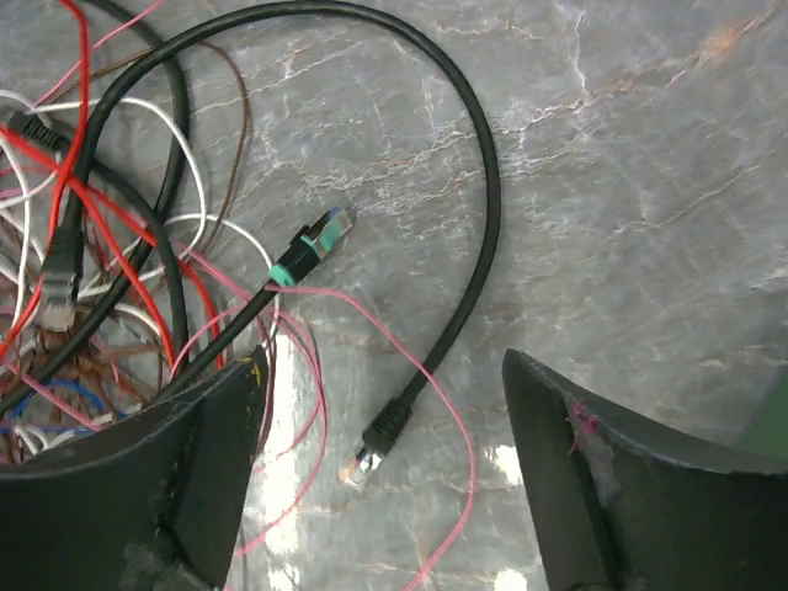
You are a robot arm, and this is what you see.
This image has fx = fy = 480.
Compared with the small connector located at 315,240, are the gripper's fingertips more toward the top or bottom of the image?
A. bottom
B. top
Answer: A
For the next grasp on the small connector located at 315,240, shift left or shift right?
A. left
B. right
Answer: A
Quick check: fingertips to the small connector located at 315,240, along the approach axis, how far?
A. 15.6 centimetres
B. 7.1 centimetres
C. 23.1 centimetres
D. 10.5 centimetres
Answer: B
